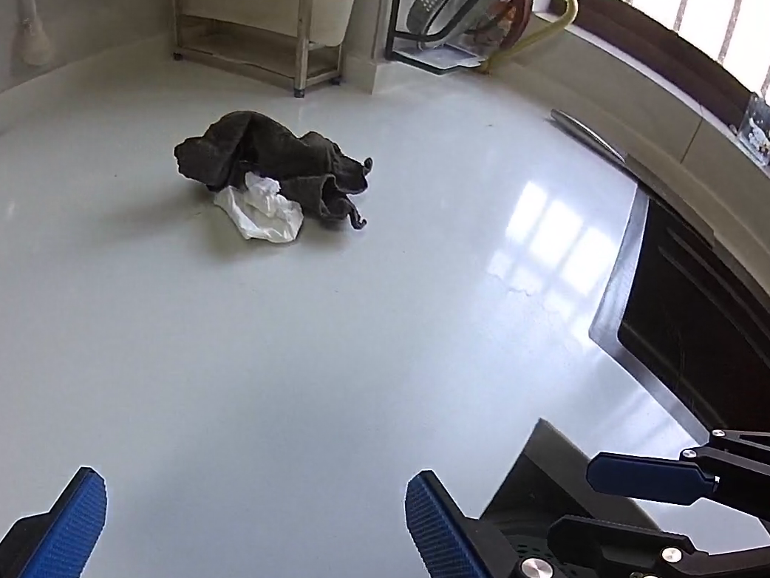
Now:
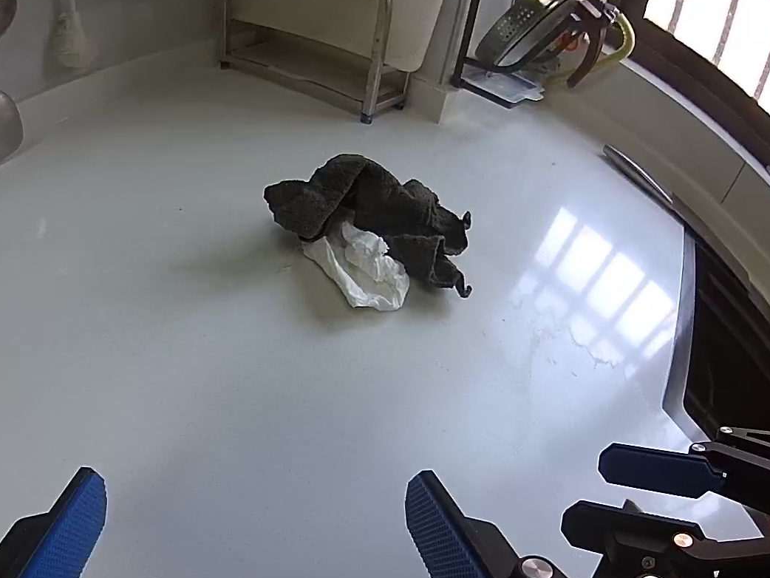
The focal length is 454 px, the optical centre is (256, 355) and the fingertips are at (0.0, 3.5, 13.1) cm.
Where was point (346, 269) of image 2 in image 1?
[243, 209]
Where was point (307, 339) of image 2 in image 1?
[210, 270]
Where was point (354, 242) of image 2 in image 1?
[252, 186]
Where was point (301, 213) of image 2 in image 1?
[198, 161]
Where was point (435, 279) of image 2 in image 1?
[327, 213]
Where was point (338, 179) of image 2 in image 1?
[229, 131]
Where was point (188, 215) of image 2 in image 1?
[122, 180]
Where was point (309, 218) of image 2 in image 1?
[206, 165]
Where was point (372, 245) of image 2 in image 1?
[266, 187]
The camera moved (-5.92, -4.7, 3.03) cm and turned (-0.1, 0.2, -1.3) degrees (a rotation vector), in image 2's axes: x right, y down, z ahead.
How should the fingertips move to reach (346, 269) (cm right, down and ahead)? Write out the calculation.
Same point in image 1: (243, 209)
Lens distortion: small
With the camera's turn undone = (243, 209) rotated by (0.1, -0.2, 1.3) degrees = (245, 208)
Shift in x = 245 - 346 = -101 px
Pixels from centre = 245 - 256 = -11 px
Depth = (focal length · move right - pixels from centre · move ahead) / shift = (454 · (-5.92) - (-11) · 3.03) / (-101) = (-2687.68 - (-33.33)) / (-101) = -2654.35 / (-101) = 26.3 cm
Right of the camera = (x - centre x) · depth / focal length = (346 - 256) · 26.3 / 454 = 5.2 cm
Down from the camera = (y - centre y) · depth / focal length = (269 - 355) · 26.3 / 454 = -5.0 cm
Offset = (right, down, depth) - fingertips = (5.2, -5.0, 26.3) - (0.0, 3.5, 13.1) = (5.2, -8.5, 13.2) cm
Between the fingers? no
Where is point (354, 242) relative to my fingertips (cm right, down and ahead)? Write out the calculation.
Same point in image 1: (252, 186)
Lens distortion: small
With the camera's turn undone = (252, 186) rotated by (0.1, -0.2, 1.3) degrees = (254, 185)
Shift in x = 254 - 354 = -100 px
Pixels from centre = 254 - 256 = -2 px
Depth = (focal length · move right - pixels from centre · move ahead) / shift = (454 · (-5.92) - (-2) · 3.03) / (-100) = (-2687.68 - (-6.06)) / (-100) = -2681.62 / (-100) = 26.8 cm
Right of the camera ≈ 6.0 cm
Down from the camera ≈ -6.9 cm
Offset = (right, down, depth) - fingertips = (6.0, -6.9, 26.8) - (0.0, 3.5, 13.1) = (6.0, -10.4, 13.7) cm
Between the fingers? no
